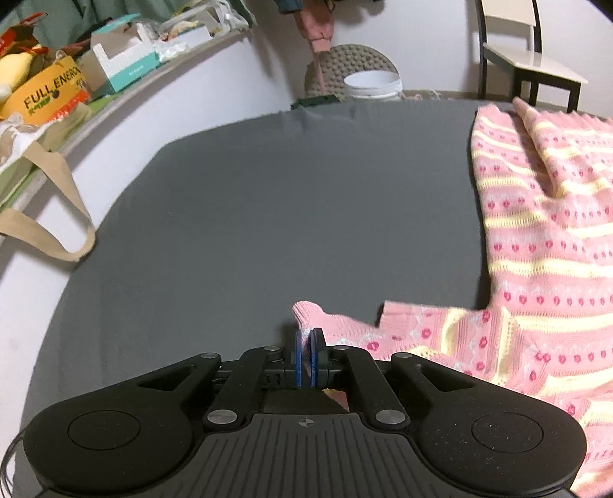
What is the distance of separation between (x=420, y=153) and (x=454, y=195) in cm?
7.7

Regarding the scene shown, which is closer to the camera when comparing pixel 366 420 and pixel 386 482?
pixel 386 482

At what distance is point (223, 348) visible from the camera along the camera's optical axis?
0.660 ft

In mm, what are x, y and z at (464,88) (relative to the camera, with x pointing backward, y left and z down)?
(-1177, -891, -989)

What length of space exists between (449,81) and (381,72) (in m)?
0.487

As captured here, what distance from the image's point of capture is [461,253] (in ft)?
0.670

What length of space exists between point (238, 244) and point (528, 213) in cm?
27.4

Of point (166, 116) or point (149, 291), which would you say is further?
point (166, 116)

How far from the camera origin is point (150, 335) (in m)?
0.222

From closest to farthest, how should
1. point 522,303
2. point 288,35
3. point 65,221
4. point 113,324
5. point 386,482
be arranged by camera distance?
point 386,482
point 522,303
point 113,324
point 65,221
point 288,35

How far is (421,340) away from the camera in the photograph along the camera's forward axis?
17.2 cm

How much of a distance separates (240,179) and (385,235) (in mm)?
197

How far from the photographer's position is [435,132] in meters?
0.307

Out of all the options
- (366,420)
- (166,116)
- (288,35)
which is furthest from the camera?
(288,35)

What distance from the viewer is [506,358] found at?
0.144 m

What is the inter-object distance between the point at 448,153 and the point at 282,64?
1340 millimetres

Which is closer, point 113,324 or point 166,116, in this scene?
point 113,324

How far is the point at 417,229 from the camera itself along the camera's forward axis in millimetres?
230

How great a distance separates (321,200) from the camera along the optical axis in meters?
0.276

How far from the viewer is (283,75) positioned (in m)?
1.236

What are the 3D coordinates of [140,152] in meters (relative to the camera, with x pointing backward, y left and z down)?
(-0.493, 0.343, -0.238)

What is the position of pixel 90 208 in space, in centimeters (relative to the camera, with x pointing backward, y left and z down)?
(-38.5, 36.9, -10.0)

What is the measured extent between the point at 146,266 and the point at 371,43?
1.508 meters
